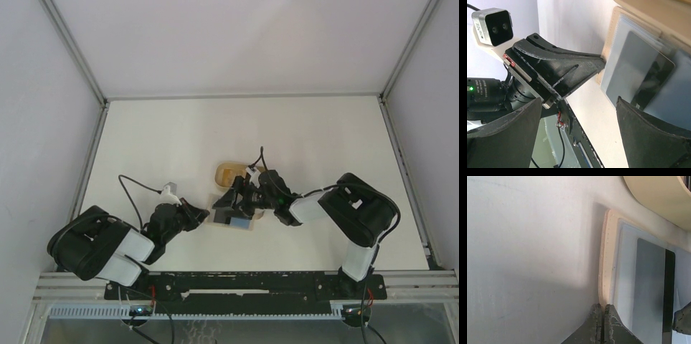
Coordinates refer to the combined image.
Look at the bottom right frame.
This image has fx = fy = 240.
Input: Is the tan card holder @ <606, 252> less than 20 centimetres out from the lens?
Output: yes
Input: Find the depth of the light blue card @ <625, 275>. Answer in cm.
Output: I'd estimate 16.2 centimetres.
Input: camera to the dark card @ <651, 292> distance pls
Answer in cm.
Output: Maybe 17.7 centimetres.
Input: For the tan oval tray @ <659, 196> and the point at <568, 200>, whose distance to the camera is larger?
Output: The tan oval tray @ <659, 196> is the farther one.
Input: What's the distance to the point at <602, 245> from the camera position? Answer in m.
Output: 0.154 metres, roughly.
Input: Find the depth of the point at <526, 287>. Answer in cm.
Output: Looks like 12.5 centimetres.
